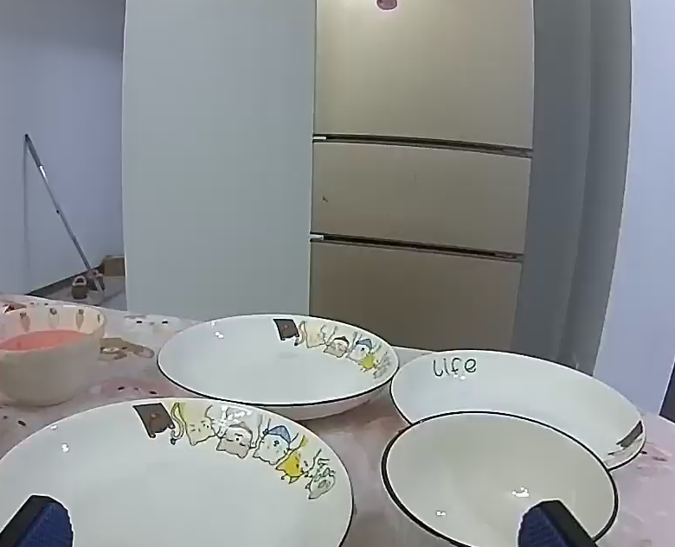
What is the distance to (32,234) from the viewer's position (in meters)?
2.94

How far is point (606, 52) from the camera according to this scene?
1.33 metres

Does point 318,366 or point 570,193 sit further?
point 570,193

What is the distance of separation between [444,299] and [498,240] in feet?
0.64

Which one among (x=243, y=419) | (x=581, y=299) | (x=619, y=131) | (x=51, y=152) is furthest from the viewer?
(x=51, y=152)

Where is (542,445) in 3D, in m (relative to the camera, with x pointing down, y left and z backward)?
(0.091, -0.115, -0.267)

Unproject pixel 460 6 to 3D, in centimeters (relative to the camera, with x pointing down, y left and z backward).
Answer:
(-63.4, -29.6, -111.6)

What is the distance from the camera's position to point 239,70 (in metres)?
1.80

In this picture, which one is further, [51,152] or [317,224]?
[51,152]

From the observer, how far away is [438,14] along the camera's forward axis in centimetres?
113.3

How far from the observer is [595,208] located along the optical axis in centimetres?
146.2

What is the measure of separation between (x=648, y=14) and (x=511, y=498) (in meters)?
1.31

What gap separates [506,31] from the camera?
1.11 metres

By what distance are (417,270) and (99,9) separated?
3246mm

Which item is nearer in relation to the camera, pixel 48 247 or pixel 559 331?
pixel 559 331

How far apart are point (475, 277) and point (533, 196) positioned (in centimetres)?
60.2

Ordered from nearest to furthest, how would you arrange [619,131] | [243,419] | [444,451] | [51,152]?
[444,451]
[243,419]
[619,131]
[51,152]

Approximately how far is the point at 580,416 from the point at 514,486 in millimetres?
181

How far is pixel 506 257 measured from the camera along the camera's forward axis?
4.012ft

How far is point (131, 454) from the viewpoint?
1.021 feet

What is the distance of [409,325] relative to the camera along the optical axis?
1306 millimetres

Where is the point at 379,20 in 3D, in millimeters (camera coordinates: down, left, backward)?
(-609, -109, -1168)

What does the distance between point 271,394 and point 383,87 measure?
954mm
